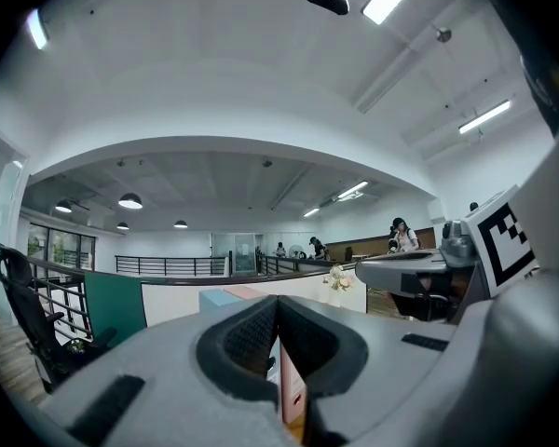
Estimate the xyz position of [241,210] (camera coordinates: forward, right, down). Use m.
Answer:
(6.067, -1.667, -0.562)

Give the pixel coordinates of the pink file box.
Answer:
(291, 392)

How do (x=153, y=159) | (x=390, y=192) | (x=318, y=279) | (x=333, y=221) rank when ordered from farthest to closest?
(x=333, y=221) > (x=390, y=192) > (x=153, y=159) > (x=318, y=279)

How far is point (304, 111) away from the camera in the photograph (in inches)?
57.53

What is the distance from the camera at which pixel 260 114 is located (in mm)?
1249

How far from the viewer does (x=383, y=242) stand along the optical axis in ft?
13.729

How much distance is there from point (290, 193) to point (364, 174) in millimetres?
3555

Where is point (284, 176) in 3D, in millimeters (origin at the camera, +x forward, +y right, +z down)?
(4188, 160, -1446)

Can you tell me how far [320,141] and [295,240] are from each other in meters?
5.251

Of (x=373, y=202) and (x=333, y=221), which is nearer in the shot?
(x=373, y=202)

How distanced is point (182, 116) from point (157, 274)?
620.6 cm

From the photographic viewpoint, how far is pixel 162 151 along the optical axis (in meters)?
1.043

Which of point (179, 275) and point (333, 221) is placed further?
point (333, 221)

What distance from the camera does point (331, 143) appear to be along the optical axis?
4.797 ft

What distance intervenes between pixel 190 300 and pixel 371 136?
9.882 ft

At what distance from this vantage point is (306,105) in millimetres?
1501

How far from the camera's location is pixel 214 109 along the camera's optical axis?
1106mm

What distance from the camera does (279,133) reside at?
4.126 feet
